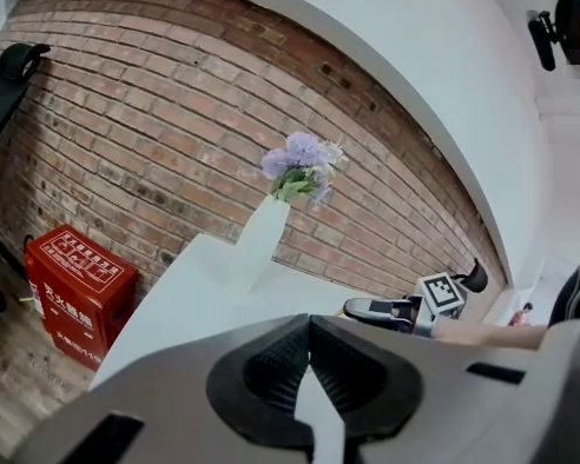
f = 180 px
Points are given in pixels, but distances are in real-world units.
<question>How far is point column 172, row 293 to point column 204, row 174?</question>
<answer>0.342 meters</answer>
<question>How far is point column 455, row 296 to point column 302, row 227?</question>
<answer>0.455 meters</answer>
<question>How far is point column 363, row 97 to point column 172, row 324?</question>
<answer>0.762 meters</answer>
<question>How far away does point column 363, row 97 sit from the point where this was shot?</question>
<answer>0.473 meters</answer>
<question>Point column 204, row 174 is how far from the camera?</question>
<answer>0.484 meters</answer>
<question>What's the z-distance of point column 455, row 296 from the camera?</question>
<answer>0.209 meters</answer>
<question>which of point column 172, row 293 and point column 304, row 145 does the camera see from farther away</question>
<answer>Point column 172, row 293</answer>
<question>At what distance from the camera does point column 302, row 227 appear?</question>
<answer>0.585 meters</answer>
